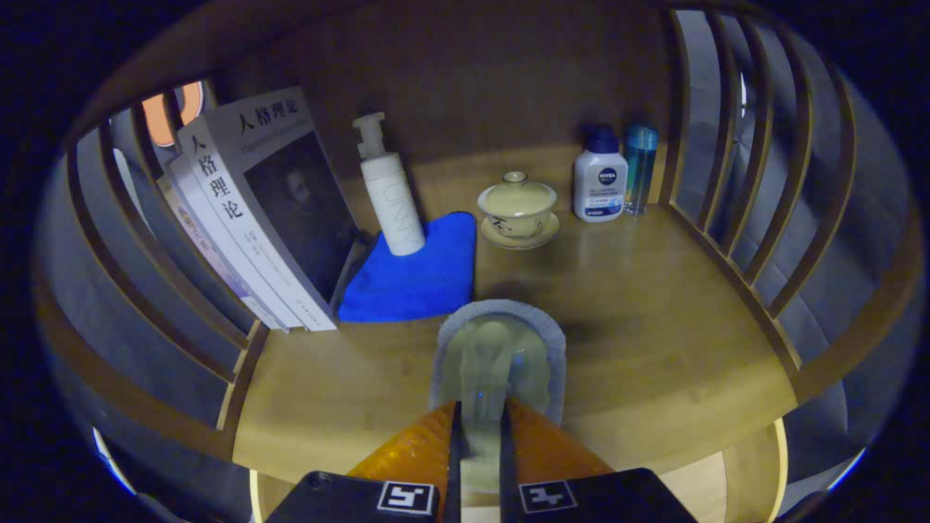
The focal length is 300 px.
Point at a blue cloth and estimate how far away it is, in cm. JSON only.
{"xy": [406, 286], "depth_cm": 29.0}
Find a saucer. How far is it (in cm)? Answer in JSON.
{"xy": [518, 244], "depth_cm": 32.7}
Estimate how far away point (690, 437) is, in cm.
15.1
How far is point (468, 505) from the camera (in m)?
0.145
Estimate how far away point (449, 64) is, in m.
0.226
